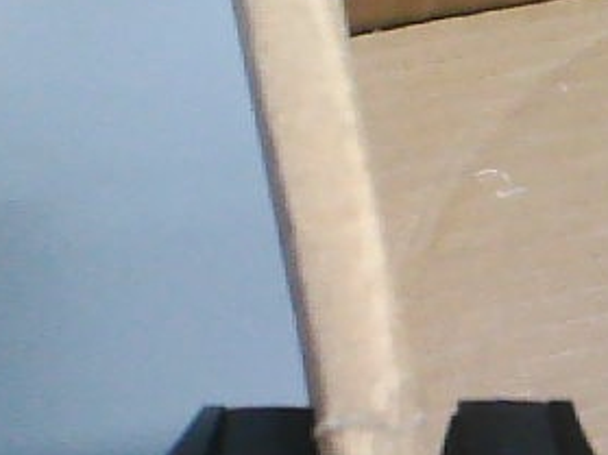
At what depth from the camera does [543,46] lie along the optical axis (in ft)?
1.092

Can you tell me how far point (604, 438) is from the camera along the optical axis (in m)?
0.287

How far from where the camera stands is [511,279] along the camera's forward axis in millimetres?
304

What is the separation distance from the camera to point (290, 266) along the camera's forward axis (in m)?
0.104

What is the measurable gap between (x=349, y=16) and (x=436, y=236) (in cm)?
7.3

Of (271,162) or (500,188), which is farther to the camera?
(500,188)

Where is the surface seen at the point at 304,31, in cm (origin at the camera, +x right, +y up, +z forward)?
(0.0, 2.0, 11.1)

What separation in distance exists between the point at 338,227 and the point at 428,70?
0.234 m

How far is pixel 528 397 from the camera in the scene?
0.974 ft

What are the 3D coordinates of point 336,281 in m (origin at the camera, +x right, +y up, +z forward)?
(0.003, -0.005, 0.101)

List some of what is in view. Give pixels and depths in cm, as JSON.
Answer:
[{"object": "carton", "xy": [317, 129], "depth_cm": 10.7}]

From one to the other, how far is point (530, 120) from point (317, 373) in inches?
9.41

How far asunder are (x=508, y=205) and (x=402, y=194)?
0.031 meters

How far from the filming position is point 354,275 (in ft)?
0.334

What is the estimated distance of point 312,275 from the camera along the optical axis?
0.333 feet

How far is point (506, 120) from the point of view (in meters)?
0.323
